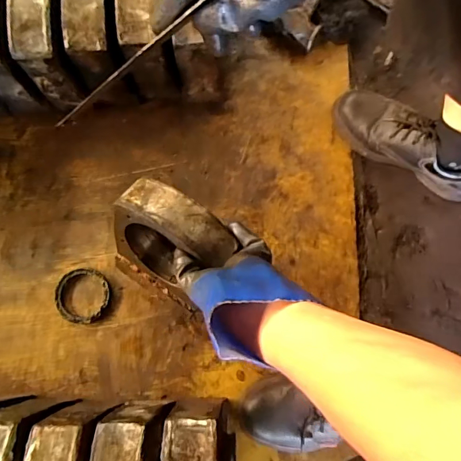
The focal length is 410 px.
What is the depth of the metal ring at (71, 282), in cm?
66.4
